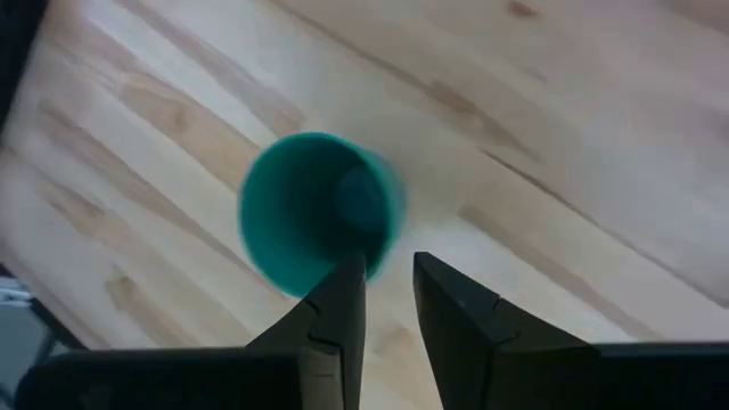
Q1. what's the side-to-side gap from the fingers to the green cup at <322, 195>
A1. Maybe 3.9 cm left.

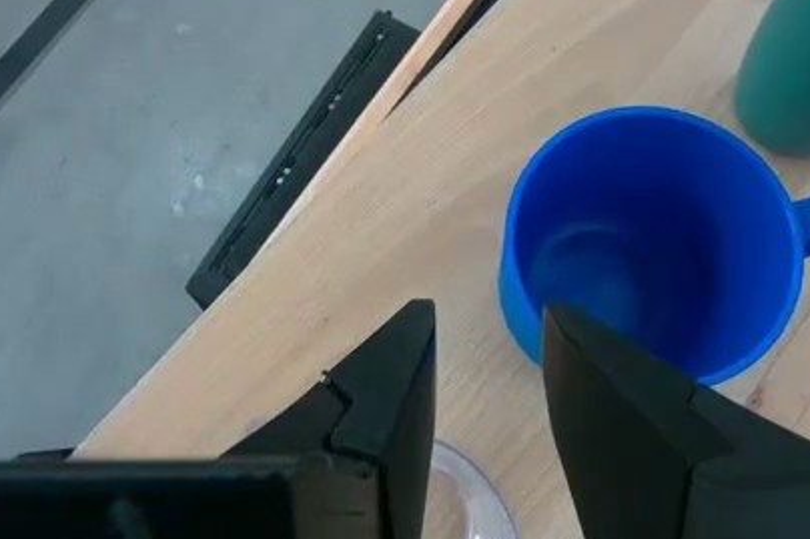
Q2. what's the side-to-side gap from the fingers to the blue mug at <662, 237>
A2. Maybe 8.1 cm right.

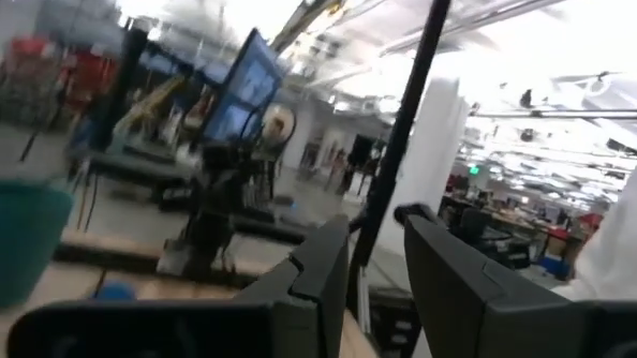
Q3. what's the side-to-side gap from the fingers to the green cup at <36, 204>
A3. Maybe 28.3 cm left.

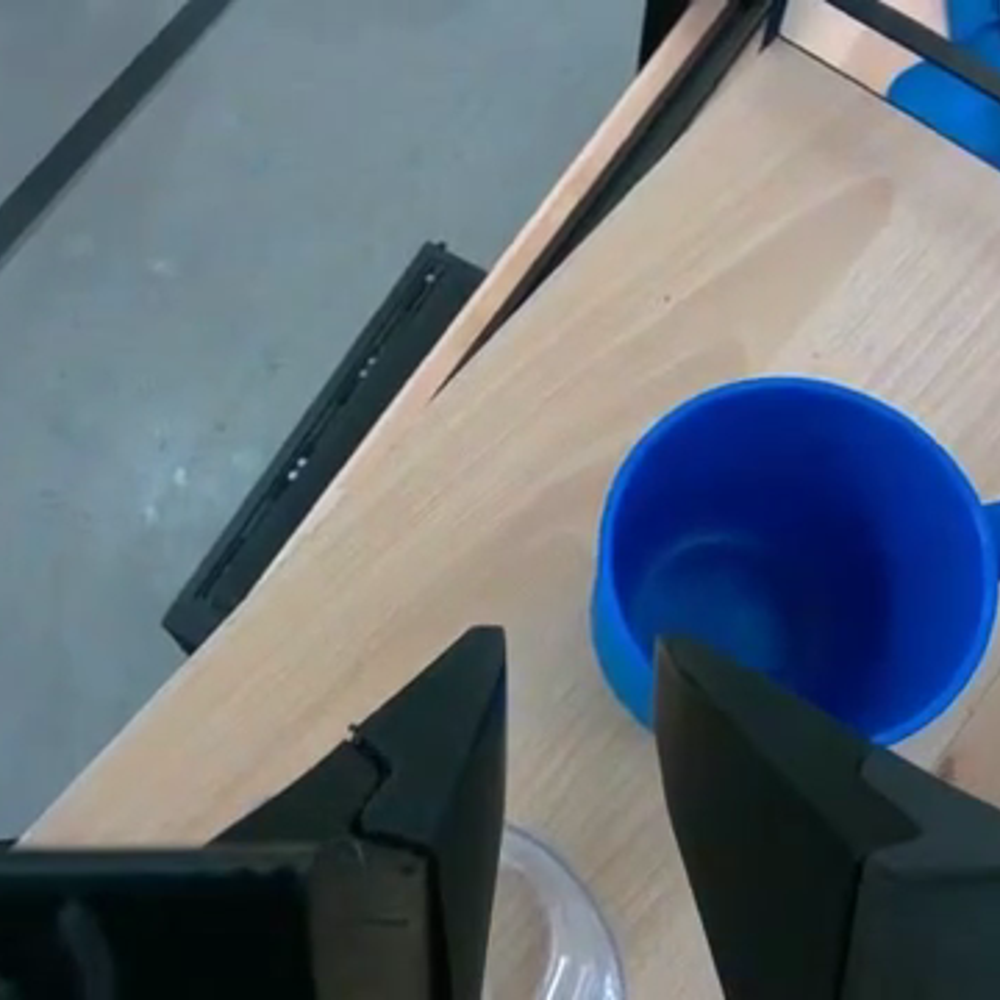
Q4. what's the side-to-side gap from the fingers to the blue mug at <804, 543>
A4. Maybe 7.9 cm right.

